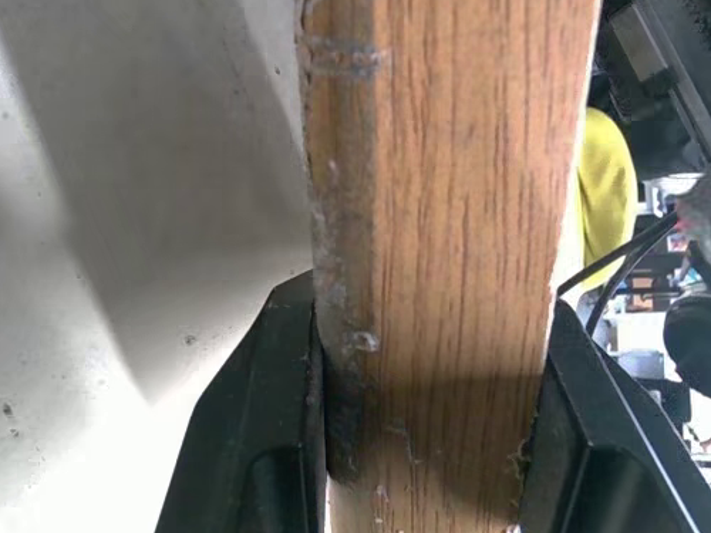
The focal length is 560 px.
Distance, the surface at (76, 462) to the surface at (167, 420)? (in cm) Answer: My estimate is 2.1 cm.
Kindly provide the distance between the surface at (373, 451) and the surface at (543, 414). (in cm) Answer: My estimate is 2.1 cm.
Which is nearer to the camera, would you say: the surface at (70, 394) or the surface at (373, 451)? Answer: I'd say the surface at (373, 451).
